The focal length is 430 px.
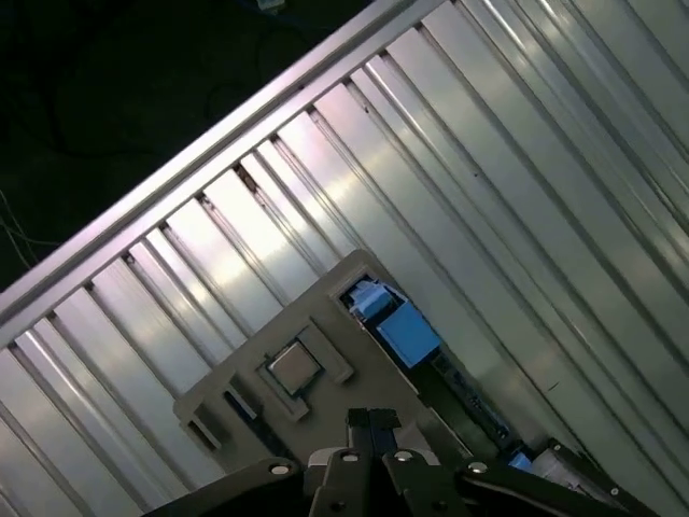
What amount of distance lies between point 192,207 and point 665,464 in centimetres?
47.2

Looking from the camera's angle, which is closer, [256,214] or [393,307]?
[393,307]

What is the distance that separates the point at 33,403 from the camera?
35.4cm

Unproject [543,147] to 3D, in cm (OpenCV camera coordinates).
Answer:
(17.7, -10.3, 37.4)

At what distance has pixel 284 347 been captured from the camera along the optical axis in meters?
0.35

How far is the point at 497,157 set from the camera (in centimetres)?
37.3

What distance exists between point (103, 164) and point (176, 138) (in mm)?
210

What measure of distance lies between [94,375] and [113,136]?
1012 millimetres

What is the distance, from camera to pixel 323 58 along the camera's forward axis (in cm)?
36.4

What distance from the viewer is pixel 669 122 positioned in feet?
1.24

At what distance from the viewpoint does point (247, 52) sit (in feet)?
3.89

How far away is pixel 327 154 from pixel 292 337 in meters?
0.16

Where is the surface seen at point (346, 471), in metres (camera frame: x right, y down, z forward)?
(0.001, 0.052, 0.106)

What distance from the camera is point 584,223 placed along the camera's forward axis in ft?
1.23

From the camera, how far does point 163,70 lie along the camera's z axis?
1.17 m

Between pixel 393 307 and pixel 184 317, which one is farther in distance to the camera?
pixel 184 317

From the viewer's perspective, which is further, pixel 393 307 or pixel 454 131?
pixel 454 131

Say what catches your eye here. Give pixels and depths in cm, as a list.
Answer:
- processor chip (293, 367): 34.5 cm
